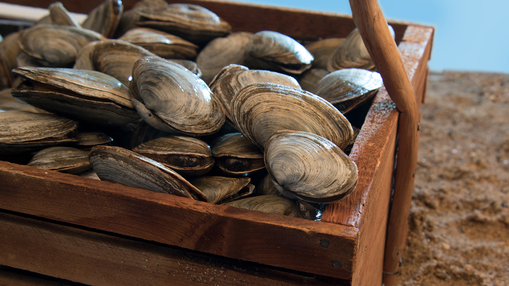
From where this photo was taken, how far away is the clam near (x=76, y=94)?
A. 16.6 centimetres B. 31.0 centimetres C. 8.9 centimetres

B

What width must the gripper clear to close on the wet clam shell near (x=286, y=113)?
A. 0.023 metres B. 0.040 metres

B

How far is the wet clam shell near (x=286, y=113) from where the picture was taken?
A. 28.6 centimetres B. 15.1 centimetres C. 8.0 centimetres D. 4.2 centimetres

A

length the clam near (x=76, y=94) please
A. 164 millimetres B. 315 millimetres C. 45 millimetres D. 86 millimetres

D

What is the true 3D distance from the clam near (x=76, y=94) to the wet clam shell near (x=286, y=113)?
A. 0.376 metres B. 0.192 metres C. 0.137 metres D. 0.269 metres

C

